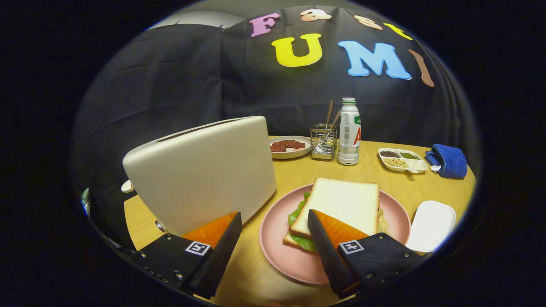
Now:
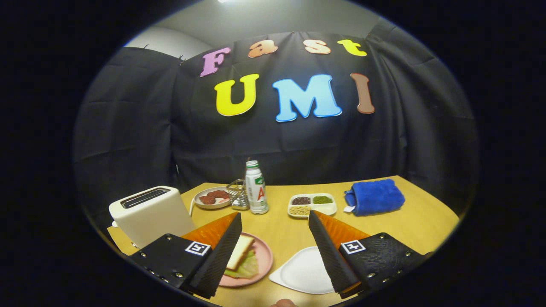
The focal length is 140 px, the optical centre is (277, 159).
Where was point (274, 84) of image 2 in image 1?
[339, 43]
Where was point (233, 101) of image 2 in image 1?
[296, 54]
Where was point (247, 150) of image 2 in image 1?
[316, 100]
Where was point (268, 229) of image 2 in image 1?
[368, 180]
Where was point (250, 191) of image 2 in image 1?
[346, 132]
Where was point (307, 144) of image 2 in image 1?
[381, 101]
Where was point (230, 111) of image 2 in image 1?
[294, 62]
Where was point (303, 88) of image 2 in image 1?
[371, 51]
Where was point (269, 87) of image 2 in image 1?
[333, 46]
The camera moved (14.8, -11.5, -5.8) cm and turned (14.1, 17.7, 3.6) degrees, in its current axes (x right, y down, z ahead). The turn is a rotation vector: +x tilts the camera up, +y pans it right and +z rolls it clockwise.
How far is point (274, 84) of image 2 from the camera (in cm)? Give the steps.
Match in image 1: (339, 43)
Lens distortion: too large to triangulate
Depth ≈ 72.5 cm
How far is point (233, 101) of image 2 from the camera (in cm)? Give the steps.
Match in image 1: (296, 54)
Lens distortion: too large to triangulate
Depth ≈ 78.1 cm
